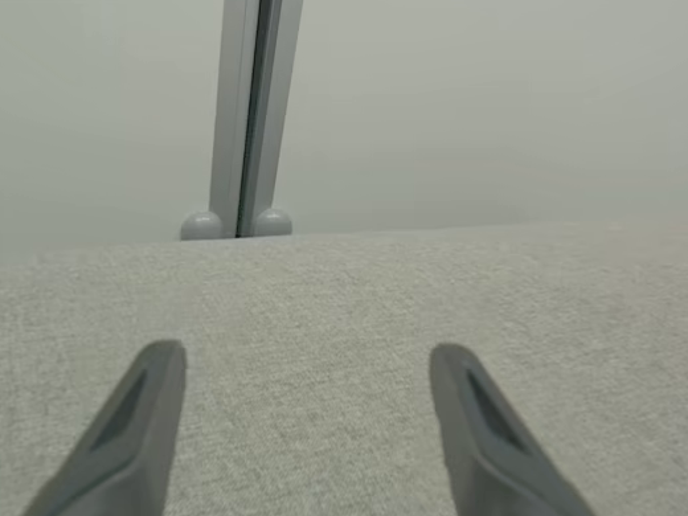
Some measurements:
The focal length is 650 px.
What's the camera depth reading for the spot at (x=314, y=113)? Answer: 60.7 cm
What's the range from the camera to the spot at (x=511, y=89)? Answer: 68.0 cm
So how far is the spot at (x=603, y=85) from the spot at (x=170, y=208)? Answer: 48.3 cm
When you look at this picture and think about how far things are from the camera, which would you say is nearer, the spot at (x=446, y=236) or the spot at (x=170, y=208)? Answer: the spot at (x=446, y=236)
What depth does the camera see the spot at (x=555, y=405) at? Answer: 22.0 cm
